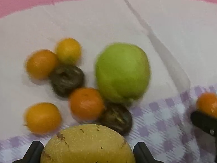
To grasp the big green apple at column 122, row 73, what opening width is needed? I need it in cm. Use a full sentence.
Measured across, the big green apple at column 122, row 73 comes to 6.1 centimeters.

